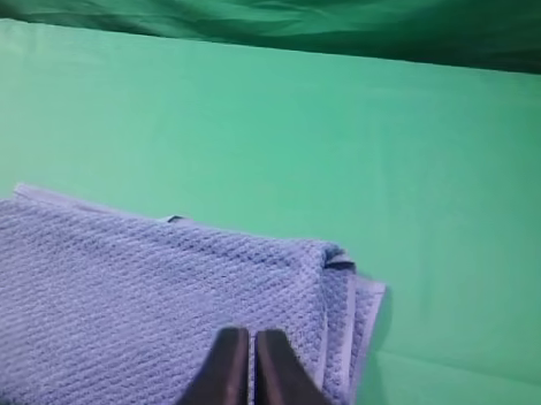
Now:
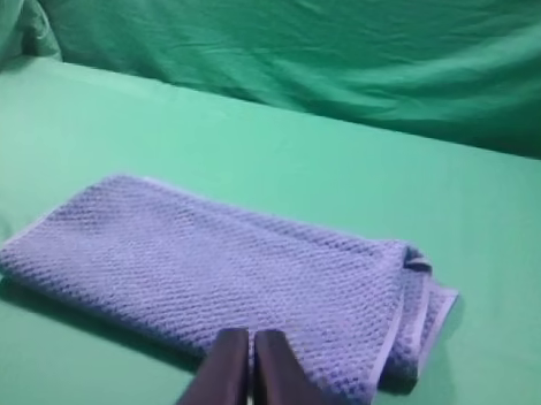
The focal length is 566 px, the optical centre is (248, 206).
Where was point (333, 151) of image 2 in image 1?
[232, 96]
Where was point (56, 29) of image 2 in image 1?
out of view
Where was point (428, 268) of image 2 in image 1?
[351, 265]
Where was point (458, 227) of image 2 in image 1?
[381, 186]
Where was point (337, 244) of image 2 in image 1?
[250, 256]
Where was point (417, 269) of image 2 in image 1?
[339, 268]
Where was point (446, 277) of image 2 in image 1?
[371, 265]
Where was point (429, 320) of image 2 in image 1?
[358, 333]
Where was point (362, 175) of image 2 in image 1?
[268, 128]
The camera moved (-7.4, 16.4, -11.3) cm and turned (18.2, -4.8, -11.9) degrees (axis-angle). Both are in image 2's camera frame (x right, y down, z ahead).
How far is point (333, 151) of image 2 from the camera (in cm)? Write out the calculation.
In image 1: (232, 96)
Lens distortion: small
With the camera's turn undone = (232, 96) rotated by (-18.2, 4.8, 11.9) degrees = (284, 280)
Parallax in y = 280 − 151 = 129 px
Pixels from centre = 280 − 206 = 74 px
Depth = (focal length × move down − pixels from centre × move ahead) ÷ parallax = (566 × 16.4 − 74 × (-11.3)) ÷ 129 = (9282.4 − (-836.2)) ÷ 129 = 10118.6 ÷ 129 = 78.4 cm
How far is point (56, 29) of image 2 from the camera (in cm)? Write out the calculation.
In image 1: out of view, so can't triangulate
Estimated depth ≈ 108.4 cm
